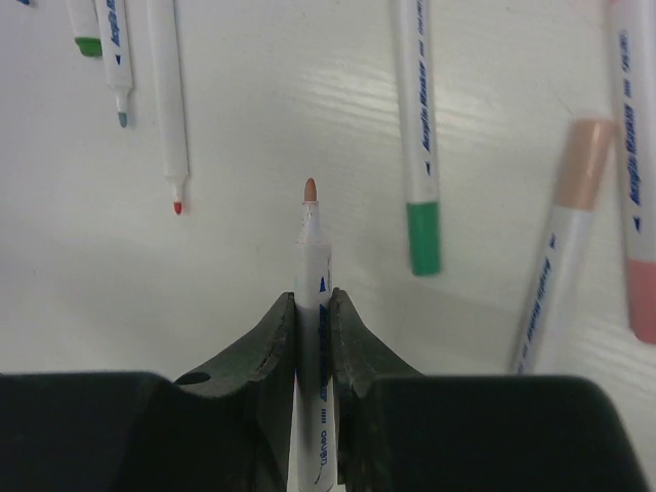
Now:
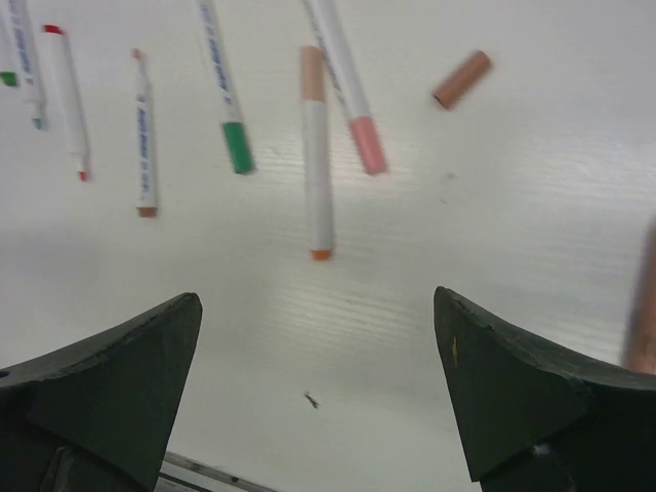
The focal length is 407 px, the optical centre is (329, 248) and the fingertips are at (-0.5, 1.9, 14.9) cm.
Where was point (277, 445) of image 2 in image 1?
out of view
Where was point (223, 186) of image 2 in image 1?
[387, 279]
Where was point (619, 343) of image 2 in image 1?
out of view
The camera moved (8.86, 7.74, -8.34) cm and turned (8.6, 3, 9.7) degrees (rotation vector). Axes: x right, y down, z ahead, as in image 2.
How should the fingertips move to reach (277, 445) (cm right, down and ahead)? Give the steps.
Match in image 1: out of view, so can't triangulate
Depth by eye: about 26.9 cm
Right of the camera = (x - centre x) * depth / focal length = (277 - 329) * 26.9 / 407 = -3.4 cm
Down from the camera = (y - centre y) * depth / focal length = (445 - 248) * 26.9 / 407 = 13.0 cm
From the fingertips = (right, down, depth) - fingertips = (-3.4, 13.0, 26.9) - (-0.5, 1.9, 14.9) = (-2.9, 11.1, 12.0) cm
Would closing now pinch that exact spot? no
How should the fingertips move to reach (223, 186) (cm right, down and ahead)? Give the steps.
Match in image 1: (387, 279)
Lens distortion: small
With the camera's turn undone = (387, 279) rotated by (-8.6, -3, -9.7) degrees = (376, 332)
Parallax in x = 376 - 223 = 153 px
Pixels from centre = 376 - 329 = 47 px
Depth = (focal length * move right - pixels from centre * move ahead) / parallax = (407 * 8.86 - 47 * (-8.34)) / 153 = (3606.02 - (-391.98)) / 153 = 3998 / 153 = 26.1 cm
Right of the camera = (x - centre x) * depth / focal length = (223 - 329) * 26.1 / 407 = -6.8 cm
Down from the camera = (y - centre y) * depth / focal length = (186 - 248) * 26.1 / 407 = -4.0 cm
From the fingertips = (right, down, depth) - fingertips = (-6.8, -4.0, 26.1) - (-0.5, 1.9, 14.9) = (-6.3, -5.9, 11.2) cm
Would closing now pinch that exact spot? no
